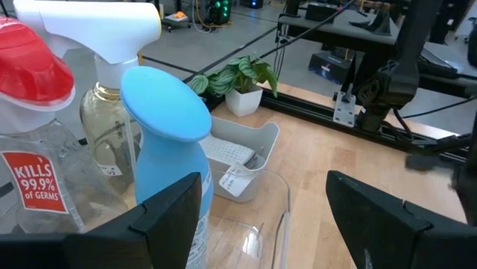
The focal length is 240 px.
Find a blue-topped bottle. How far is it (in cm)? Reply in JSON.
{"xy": [168, 112], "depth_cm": 13.6}
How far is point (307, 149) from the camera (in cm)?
51.6
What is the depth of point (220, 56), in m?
3.202
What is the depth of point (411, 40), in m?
0.455
